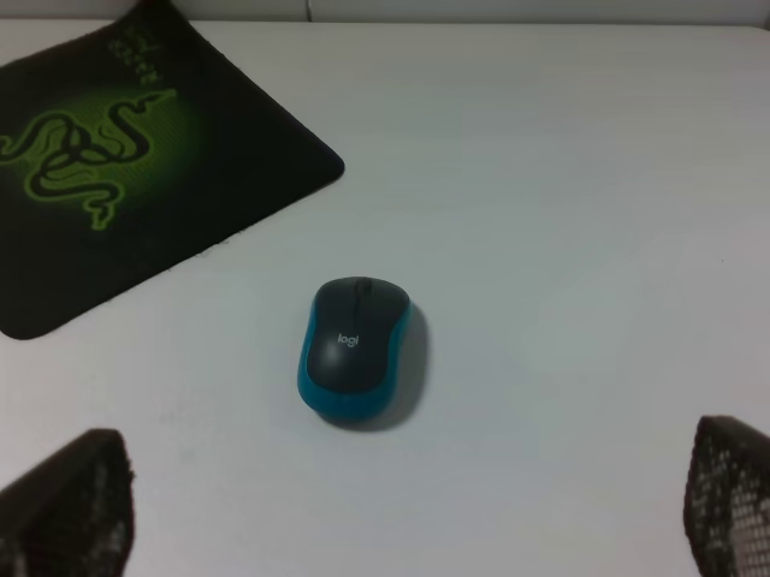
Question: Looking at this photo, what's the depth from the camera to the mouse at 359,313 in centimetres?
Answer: approximately 40.3 cm

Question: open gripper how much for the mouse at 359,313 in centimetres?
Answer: approximately 5.3 cm

